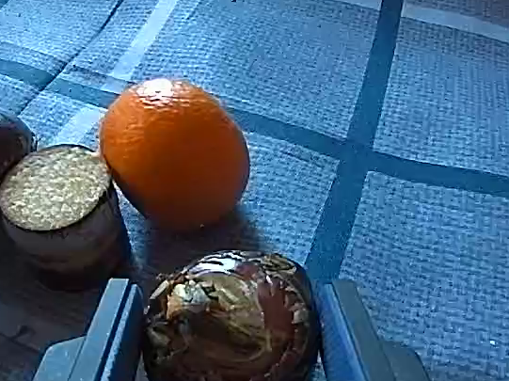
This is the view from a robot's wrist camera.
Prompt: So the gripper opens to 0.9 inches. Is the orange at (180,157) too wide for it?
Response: Yes

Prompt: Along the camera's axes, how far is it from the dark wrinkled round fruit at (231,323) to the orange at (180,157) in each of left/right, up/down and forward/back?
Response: Left: 0.5 inches / up: 1.2 inches / forward: 1.9 inches

